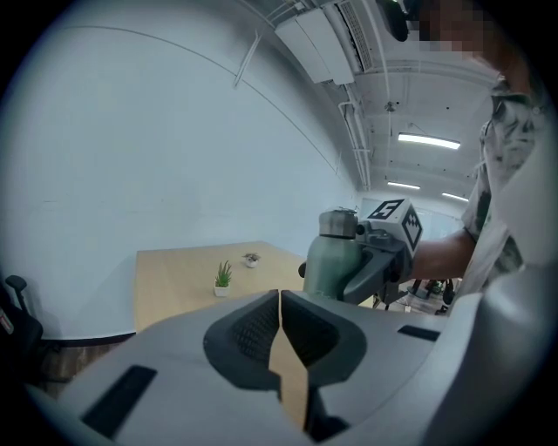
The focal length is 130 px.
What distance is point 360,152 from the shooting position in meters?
2.597

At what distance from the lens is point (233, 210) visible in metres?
1.033

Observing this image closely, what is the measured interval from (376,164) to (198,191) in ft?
20.279

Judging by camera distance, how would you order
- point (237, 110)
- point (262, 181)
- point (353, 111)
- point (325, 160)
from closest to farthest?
1. point (237, 110)
2. point (262, 181)
3. point (353, 111)
4. point (325, 160)

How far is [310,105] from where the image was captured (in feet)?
5.066

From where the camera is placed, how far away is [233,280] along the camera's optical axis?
544mm

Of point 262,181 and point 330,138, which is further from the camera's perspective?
point 330,138

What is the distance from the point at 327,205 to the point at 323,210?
9.45 inches

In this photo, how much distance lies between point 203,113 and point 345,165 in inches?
144.80

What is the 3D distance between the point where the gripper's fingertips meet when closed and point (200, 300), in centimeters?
43.7

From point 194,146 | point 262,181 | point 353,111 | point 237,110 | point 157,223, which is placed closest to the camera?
point 157,223

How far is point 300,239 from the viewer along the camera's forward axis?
6.629 feet

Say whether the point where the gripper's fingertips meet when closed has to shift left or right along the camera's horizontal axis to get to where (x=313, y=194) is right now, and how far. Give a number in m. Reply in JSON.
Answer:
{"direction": "right", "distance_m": 0.564}

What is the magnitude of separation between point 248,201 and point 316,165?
56.91 inches

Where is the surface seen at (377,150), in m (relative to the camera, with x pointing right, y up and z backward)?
(3.392, 2.537, -3.543)

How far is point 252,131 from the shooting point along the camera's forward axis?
0.994m

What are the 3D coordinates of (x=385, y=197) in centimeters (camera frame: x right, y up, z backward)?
(458.2, 113.7, -464.3)

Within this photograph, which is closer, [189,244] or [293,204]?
[189,244]

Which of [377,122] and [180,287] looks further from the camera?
[377,122]

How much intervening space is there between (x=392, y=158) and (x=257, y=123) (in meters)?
5.216

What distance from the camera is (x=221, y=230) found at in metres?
0.985

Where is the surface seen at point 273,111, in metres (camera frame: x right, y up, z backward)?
(-0.050, 1.147, -1.092)

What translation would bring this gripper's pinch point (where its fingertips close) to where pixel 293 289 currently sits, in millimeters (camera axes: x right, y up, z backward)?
(61, -247, -451)

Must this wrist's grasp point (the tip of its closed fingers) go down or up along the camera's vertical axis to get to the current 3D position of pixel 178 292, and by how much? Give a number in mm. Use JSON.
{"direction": "down", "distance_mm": 195}

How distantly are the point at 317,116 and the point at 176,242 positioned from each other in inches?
98.63

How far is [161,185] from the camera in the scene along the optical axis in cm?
60.7

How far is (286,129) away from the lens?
1.293 m
